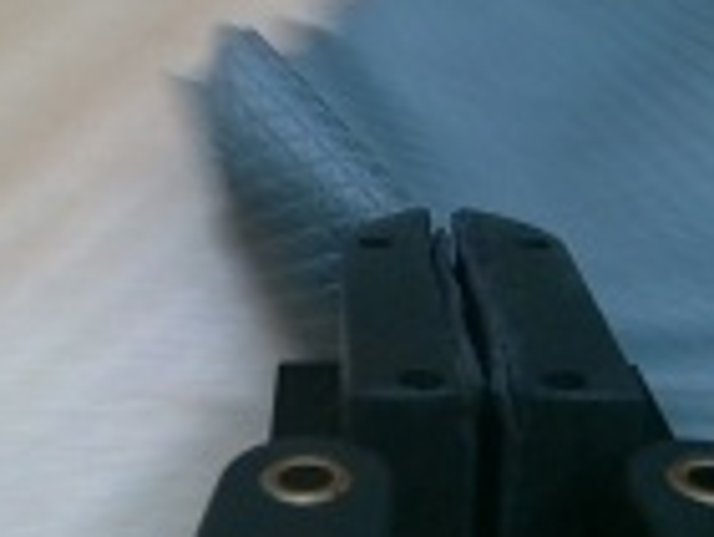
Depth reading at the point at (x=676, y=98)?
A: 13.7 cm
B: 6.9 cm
A
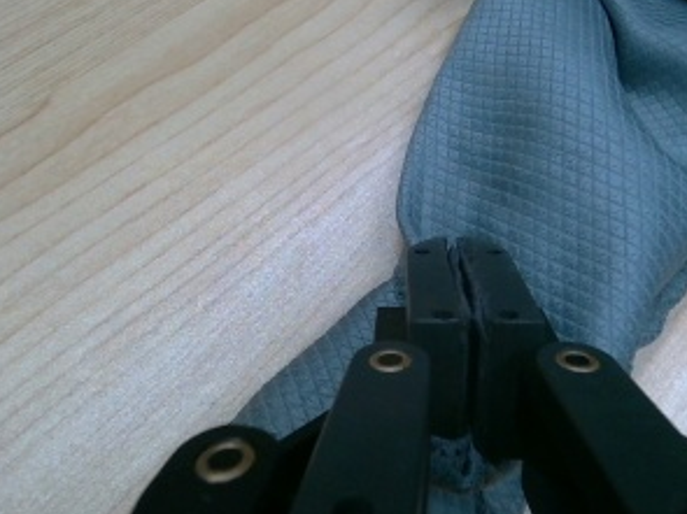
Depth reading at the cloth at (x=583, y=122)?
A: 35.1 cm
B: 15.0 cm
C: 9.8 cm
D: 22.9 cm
C
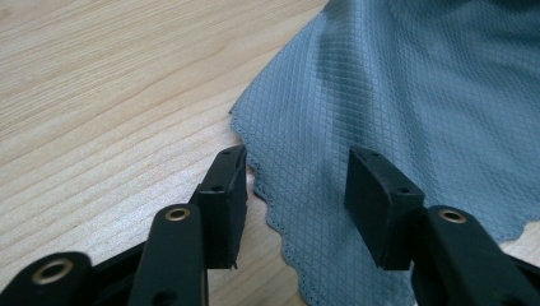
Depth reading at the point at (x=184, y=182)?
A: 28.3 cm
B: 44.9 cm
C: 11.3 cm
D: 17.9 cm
C
